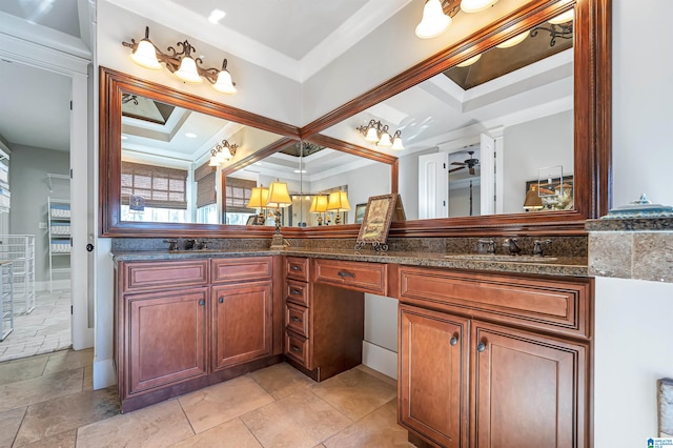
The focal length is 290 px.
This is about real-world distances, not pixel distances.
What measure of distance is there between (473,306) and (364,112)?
1750 millimetres

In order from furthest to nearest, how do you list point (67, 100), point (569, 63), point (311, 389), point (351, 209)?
point (67, 100)
point (351, 209)
point (311, 389)
point (569, 63)

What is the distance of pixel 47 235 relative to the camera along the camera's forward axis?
5.48 meters

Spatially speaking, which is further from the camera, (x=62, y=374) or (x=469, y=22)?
(x=62, y=374)

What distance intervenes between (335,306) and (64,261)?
6.45 metres

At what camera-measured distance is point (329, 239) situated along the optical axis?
2732 mm

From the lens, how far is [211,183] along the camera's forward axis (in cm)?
249

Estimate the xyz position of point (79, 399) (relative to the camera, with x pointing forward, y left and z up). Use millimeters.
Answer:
(1825, 1621, -1104)

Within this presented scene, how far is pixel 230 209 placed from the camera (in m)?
2.60

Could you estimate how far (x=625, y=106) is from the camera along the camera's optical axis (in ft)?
3.73

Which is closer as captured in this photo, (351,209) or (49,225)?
(351,209)

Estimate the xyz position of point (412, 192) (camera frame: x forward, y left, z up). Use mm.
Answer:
(2023, -533, 217)

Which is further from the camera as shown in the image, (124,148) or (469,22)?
(124,148)

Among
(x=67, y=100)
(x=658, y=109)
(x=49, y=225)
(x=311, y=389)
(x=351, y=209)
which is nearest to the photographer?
(x=658, y=109)

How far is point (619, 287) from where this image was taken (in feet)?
2.68

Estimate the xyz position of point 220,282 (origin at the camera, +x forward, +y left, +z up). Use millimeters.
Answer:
(2006, 805, -404)

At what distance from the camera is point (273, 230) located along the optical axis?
285 centimetres

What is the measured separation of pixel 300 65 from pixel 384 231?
6.55ft

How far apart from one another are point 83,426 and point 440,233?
228 centimetres

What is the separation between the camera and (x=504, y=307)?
1.07 meters

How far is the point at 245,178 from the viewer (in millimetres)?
2688

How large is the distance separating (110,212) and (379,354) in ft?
7.17

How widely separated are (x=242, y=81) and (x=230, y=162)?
731 millimetres
